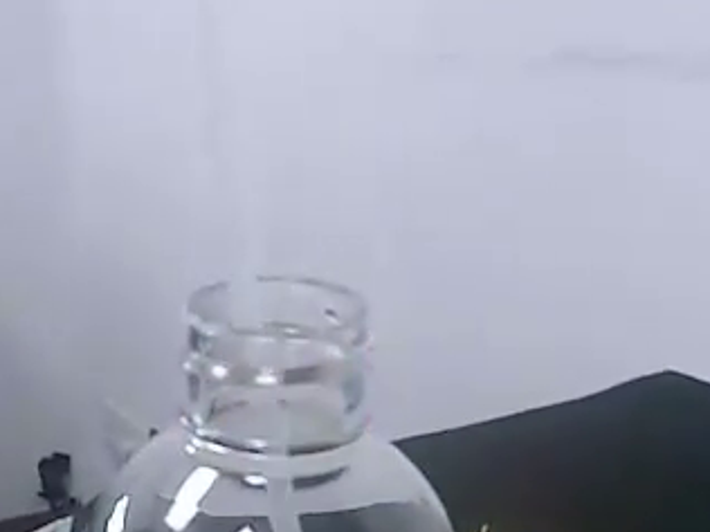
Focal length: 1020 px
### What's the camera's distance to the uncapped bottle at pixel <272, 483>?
9.9 cm

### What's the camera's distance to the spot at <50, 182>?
150.4 cm

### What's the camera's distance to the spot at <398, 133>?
101.2 cm

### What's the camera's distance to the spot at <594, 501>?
59.8 cm

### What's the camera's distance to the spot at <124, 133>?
131.6 cm

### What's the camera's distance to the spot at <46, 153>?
149.0 cm

